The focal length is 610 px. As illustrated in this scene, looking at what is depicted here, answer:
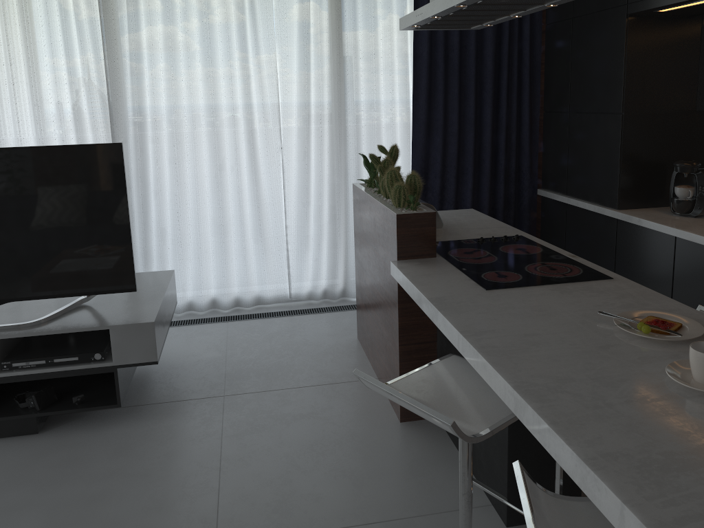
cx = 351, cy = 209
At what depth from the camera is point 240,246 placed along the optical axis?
4.25m

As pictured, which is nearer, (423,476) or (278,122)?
(423,476)

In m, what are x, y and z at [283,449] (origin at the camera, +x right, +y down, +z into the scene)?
(-0.29, 1.02, 2.57)

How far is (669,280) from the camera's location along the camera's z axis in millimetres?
3165

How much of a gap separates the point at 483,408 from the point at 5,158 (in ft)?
7.48

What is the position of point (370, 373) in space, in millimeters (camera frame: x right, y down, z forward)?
(101, 879, 3259)

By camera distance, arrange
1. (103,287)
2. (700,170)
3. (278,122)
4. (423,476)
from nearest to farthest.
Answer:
1. (423,476)
2. (103,287)
3. (700,170)
4. (278,122)

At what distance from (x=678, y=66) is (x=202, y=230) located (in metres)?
3.14

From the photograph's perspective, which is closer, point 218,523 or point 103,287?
point 218,523

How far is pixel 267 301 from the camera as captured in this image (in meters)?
4.36

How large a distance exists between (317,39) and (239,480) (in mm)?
2820

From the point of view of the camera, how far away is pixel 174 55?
394 centimetres

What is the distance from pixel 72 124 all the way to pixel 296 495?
2.87 metres

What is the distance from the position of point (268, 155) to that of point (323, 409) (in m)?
1.90

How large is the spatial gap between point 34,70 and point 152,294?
1.80 m

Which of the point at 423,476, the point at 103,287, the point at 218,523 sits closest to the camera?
the point at 218,523

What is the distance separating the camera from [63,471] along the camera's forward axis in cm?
247

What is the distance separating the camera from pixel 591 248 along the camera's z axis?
152 inches

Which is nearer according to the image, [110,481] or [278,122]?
[110,481]

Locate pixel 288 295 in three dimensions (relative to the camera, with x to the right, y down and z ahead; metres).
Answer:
(-0.46, 0.62, 4.39)

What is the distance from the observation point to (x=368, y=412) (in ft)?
9.38

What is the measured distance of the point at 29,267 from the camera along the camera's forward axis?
2.77 m

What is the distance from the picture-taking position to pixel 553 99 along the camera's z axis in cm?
422
